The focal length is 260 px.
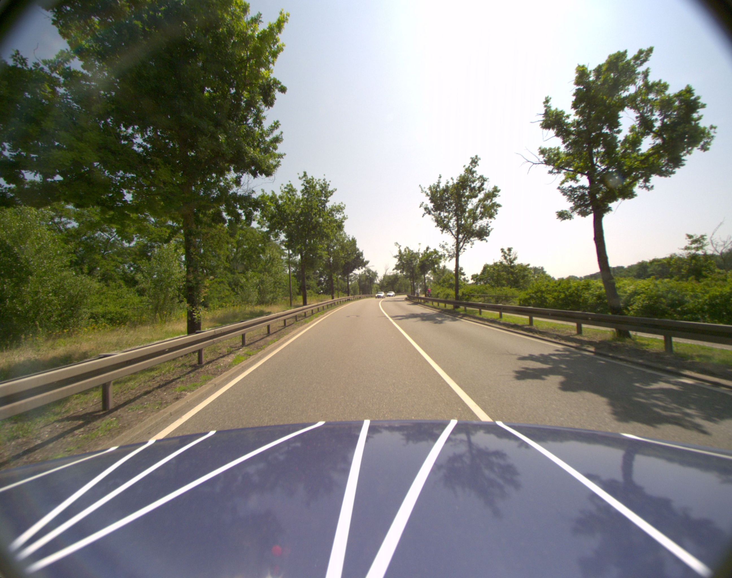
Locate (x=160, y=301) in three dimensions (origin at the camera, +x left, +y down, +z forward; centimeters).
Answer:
(1110, 52, 1379)

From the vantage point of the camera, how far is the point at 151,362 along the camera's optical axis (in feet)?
12.2

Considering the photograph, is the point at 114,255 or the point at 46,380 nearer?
the point at 46,380

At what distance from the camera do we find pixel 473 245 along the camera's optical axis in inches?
668

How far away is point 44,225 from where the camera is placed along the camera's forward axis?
9777 millimetres

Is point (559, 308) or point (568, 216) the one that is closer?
point (568, 216)

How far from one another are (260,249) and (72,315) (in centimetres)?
2730

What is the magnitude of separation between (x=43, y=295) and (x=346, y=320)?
1222 cm

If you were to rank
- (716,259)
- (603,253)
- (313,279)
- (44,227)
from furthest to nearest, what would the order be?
(313,279), (716,259), (44,227), (603,253)

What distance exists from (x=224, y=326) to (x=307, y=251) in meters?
6.19

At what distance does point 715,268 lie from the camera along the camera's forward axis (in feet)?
41.3

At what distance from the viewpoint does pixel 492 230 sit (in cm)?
1642

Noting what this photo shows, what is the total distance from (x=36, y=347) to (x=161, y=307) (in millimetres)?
6401

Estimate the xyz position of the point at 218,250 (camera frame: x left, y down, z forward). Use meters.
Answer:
(15.08, -4.20, 26.03)

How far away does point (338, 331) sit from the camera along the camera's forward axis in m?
10.7

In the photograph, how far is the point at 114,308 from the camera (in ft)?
47.0

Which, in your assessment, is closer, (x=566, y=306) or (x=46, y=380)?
(x=46, y=380)

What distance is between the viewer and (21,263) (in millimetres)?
8652

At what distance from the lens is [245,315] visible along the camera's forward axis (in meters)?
16.4

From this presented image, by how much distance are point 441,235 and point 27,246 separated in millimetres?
20722

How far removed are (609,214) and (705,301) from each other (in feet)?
14.6

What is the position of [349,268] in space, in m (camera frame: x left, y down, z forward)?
(2.88, -3.81, 41.27)

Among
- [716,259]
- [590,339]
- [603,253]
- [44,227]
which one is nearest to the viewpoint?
[603,253]
